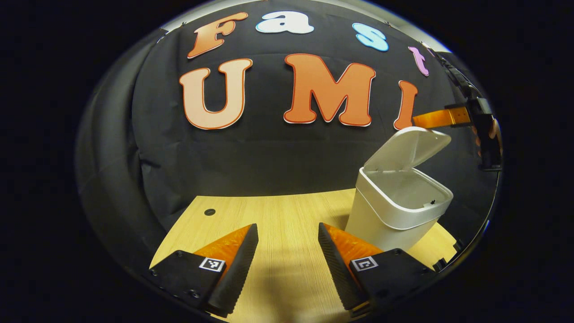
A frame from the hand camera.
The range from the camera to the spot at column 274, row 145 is 53.9 centimeters.
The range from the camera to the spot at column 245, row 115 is 46.4 centimeters.
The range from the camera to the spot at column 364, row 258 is 6.3 centimeters.
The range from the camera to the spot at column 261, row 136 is 51.5 centimeters.
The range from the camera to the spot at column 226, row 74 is 36.7 centimeters.
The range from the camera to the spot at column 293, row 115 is 48.4 centimeters.
